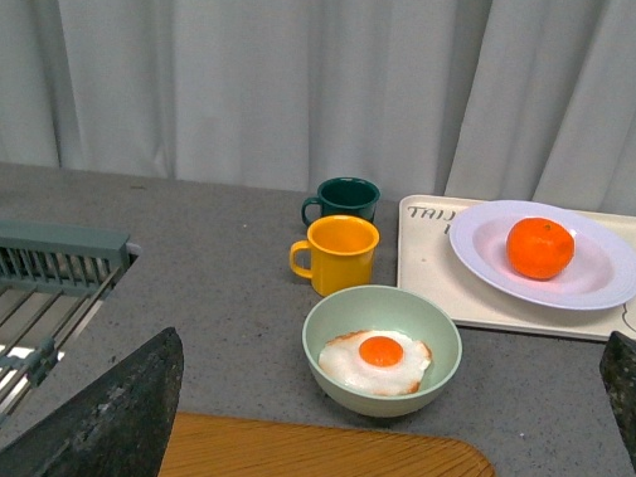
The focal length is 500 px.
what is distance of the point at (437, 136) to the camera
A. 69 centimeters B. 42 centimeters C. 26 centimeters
A

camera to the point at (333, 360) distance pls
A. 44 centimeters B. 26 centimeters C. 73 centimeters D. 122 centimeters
A

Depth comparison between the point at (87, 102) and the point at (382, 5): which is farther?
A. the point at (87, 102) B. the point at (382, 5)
A

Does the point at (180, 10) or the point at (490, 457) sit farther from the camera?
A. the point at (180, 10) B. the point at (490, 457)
A

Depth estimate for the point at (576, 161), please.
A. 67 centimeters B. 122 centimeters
A

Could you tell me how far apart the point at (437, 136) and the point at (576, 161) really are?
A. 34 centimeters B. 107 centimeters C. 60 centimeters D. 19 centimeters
D

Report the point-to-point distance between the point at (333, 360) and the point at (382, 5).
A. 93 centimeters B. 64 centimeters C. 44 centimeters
C

